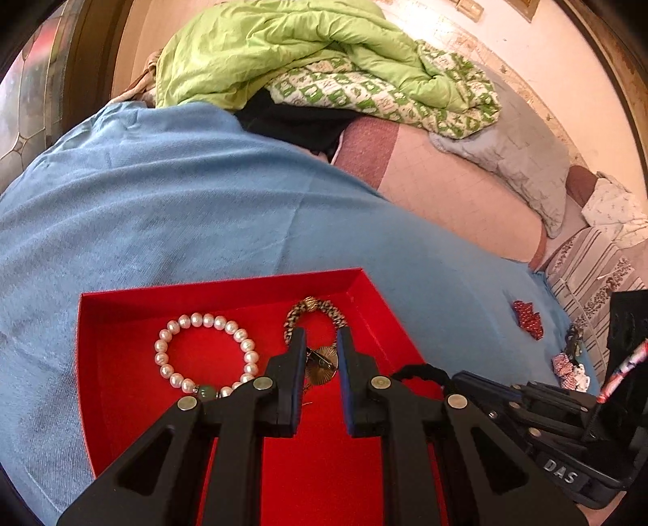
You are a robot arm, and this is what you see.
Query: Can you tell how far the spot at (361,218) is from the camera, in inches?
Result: 15.3 inches.
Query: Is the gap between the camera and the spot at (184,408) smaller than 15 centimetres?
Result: Yes.
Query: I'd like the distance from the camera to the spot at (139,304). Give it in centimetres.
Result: 13.2 centimetres.
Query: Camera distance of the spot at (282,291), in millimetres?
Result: 197 millimetres.
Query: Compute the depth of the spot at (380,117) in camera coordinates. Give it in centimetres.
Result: 45.9 centimetres.
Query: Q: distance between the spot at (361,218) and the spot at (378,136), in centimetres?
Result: 23.1 centimetres.
